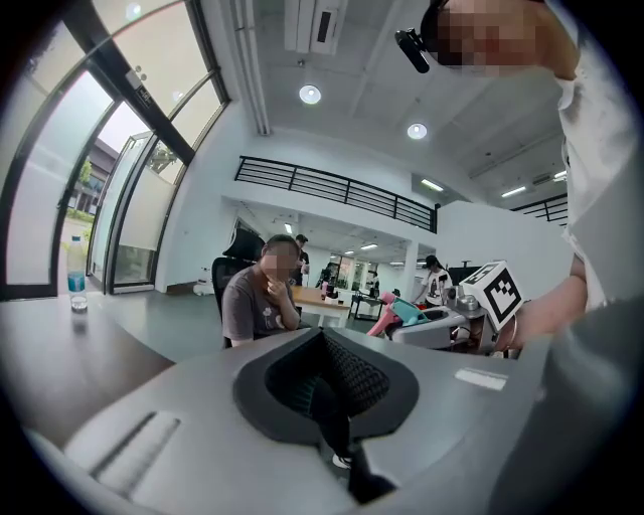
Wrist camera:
distance camera to the point at [363, 232] ... 4.6m
range to the point at [202, 206] ... 2.7m
farther one between the point at [299, 299] and the point at [340, 199] ... The point at [340, 199]
more remote of the point at [364, 128] and the point at [288, 327] ... The point at [364, 128]
the point at [310, 119] camera range ... 3.5m
